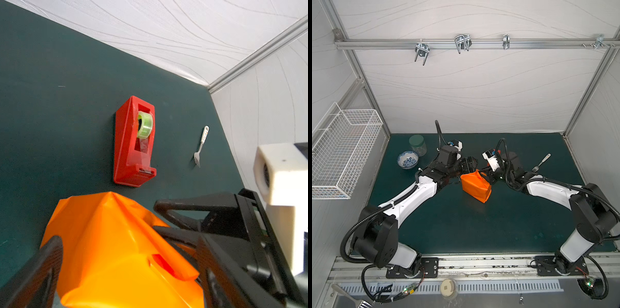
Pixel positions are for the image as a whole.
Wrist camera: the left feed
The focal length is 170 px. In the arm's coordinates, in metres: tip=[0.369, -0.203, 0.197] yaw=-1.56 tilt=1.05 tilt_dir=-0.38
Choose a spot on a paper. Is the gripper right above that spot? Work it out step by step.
Paper: at (112, 261)
Where the gripper would land: (49, 246)
Offset right in the image ≈ 0.017 m
Offset up in the image ≈ -0.009 m
Image right, in the arm's axes = (cos(yaw), sin(yaw)) = (cos(-1.56), sin(-1.56)) = (0.011, -1.000)
Image up, in the arm's axes = (-sin(yaw), cos(yaw)) = (1.000, 0.011)
Move = offset right × image right + offset up × image up = 0.017 × (0.011, -1.000) + (-0.009) × (1.000, 0.011) = (-0.009, -0.017) m
Goal = tip + move = (0.369, -0.203) + (-0.009, -0.017) = (0.360, -0.220) m
Length of the move = √((-0.009)² + (-0.017)²) = 0.019 m
Lined up (within 0.02 m)? 0.019 < 0.02, so yes
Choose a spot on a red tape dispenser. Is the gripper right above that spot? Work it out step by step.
Red tape dispenser: at (128, 149)
Where the gripper would land: (49, 246)
Offset right in the image ≈ 0.094 m
Offset up in the image ≈ 0.140 m
Image right, in the arm's axes = (cos(yaw), sin(yaw)) = (cos(-1.56), sin(-1.56)) = (0.011, -1.000)
Image up, in the arm's axes = (-sin(yaw), cos(yaw)) = (1.000, 0.011)
Move = offset right × image right + offset up × image up = 0.094 × (0.011, -1.000) + 0.140 × (1.000, 0.011) = (0.141, -0.092) m
Goal = tip + move = (0.369, -0.203) + (0.141, -0.092) = (0.510, -0.295) m
Length of the move = √(0.141² + (-0.092)²) = 0.168 m
Lined up (within 0.02 m)? 0.168 ≥ 0.02, so no
